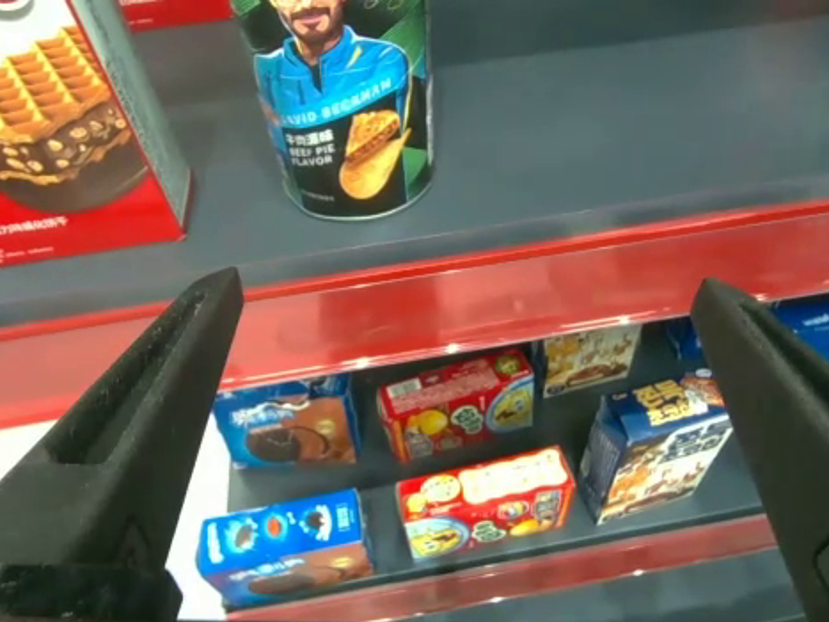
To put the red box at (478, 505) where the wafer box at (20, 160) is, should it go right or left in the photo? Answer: left
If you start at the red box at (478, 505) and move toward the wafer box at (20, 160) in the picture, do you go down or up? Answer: up
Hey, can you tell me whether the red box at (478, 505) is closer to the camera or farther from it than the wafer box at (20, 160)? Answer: farther
